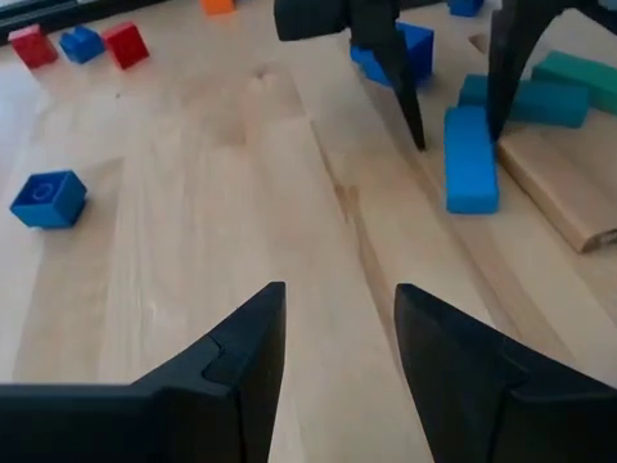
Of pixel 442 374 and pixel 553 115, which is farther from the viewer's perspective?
pixel 553 115

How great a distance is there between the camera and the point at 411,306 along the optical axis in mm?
91

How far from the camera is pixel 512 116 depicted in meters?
0.26

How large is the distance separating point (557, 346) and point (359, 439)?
9.2cm

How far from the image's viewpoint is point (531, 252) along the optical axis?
0.20 metres

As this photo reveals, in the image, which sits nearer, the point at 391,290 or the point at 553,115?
the point at 391,290

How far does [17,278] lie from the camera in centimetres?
25.0

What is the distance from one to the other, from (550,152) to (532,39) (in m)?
0.06

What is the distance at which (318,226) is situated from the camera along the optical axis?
0.775ft

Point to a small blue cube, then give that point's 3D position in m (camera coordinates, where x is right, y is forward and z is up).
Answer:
(50, 199), at (-0.166, 0.264, 0.020)

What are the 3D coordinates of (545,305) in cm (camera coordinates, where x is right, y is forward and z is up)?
(10.7, 18.8, -3.3)

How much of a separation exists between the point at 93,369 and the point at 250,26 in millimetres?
342

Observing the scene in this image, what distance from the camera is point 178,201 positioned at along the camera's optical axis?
269mm

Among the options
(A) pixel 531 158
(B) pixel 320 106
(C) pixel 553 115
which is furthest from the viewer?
(B) pixel 320 106

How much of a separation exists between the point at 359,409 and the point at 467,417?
11.1cm

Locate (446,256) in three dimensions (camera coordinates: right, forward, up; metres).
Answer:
(0.070, 0.211, -0.013)

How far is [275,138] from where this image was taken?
11.52 inches

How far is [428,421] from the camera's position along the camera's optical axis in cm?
8.6
